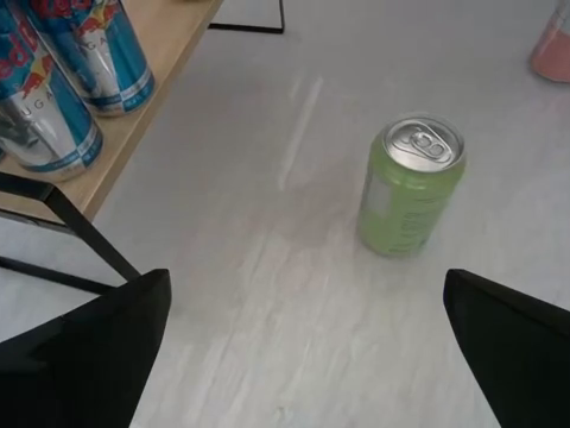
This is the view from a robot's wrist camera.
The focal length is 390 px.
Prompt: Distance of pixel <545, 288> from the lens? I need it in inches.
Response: Depth: 13.0 inches.

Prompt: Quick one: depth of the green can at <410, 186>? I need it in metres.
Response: 0.265 metres.

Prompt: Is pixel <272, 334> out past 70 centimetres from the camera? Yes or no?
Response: No

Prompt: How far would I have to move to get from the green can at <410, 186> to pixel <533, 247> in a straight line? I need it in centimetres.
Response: 16.7 centimetres or so.

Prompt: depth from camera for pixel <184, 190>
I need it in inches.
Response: Close to 15.9 inches.

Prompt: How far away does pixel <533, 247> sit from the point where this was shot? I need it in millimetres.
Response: That's 348 millimetres.

